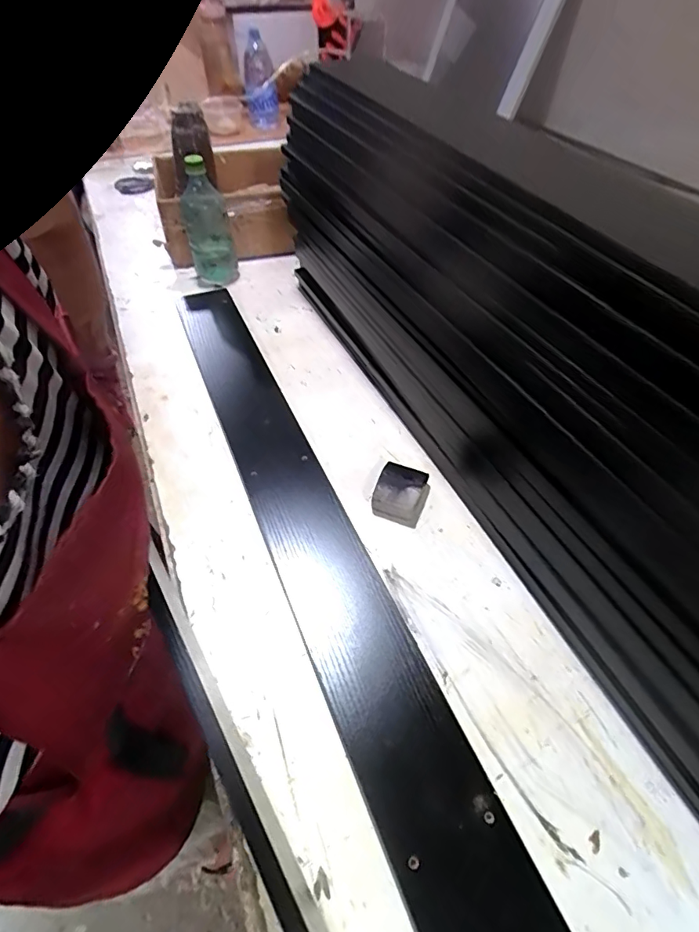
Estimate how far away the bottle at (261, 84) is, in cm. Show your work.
Edge pixels: (251, 27), (266, 129)
True span ≈ 32.1 cm
Span in the image = √((266 − 251)² + (129 − 27)²) = 103 px
Focal length ≈ 480 px
Depth = focal length × true span ÷ span in the image = 480 × 32.1 ÷ 103 = 149.6 cm
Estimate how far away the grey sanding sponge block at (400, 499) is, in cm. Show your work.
Edge pixels: (410, 467), (390, 521)
True span ≈ 7.0 cm
Span in the image = √((410 − 390)² + (521 − 467)²) = 58 px
Depth = focal length × true span ÷ span in the image = 480 × 7.0 ÷ 58 = 57.9 cm
